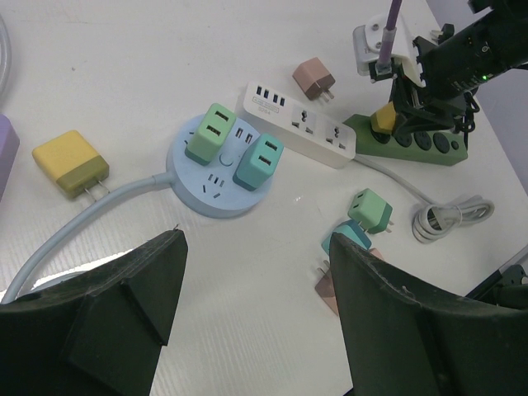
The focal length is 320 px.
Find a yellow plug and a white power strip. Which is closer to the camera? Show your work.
Yellow plug: pixel (67, 158), depth ≈ 26.0 cm
White power strip: pixel (305, 131), depth ≈ 38.4 cm
Comparison: 26.0 < 38.4
Answer: yellow plug
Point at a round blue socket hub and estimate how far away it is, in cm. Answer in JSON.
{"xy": [206, 189], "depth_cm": 30.7}
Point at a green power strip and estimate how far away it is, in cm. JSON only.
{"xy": [431, 148], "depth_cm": 49.7}
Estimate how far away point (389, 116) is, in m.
0.41
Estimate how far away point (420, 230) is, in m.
0.45
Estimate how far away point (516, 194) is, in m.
0.63
